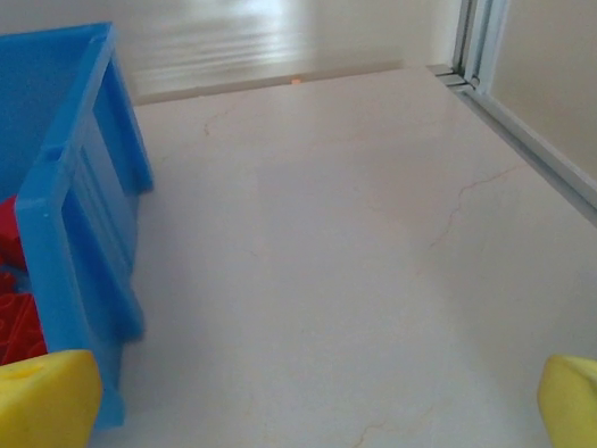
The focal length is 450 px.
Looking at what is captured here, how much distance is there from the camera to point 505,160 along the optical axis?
0.346 metres

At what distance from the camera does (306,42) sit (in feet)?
1.591

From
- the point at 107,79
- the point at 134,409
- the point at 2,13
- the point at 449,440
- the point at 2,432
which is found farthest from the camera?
the point at 2,13

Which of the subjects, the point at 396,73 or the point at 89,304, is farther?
the point at 396,73

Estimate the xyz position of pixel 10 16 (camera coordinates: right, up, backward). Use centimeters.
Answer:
(-27.0, 19.5, -42.1)

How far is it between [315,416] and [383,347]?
0.163 ft

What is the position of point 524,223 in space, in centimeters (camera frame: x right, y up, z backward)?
(15.0, 0.0, -29.0)

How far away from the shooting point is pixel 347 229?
0.297 m

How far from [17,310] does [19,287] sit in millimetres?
42

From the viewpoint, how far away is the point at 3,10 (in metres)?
0.418

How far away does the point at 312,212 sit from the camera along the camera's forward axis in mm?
313

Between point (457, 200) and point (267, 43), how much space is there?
283 mm

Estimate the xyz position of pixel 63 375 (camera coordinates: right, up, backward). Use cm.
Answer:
(-4.4, -2.8, -8.5)

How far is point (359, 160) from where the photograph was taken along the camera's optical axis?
357 millimetres

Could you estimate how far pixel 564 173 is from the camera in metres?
0.368

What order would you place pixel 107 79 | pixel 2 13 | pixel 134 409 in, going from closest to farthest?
1. pixel 134 409
2. pixel 107 79
3. pixel 2 13

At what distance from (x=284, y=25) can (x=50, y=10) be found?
22.5cm

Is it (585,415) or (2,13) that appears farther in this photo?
(2,13)

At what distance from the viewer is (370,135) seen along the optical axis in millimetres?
385

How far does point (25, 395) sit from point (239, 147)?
0.325 metres

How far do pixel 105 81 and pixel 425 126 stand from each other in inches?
10.19

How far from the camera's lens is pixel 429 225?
294 mm

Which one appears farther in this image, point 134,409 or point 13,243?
point 13,243
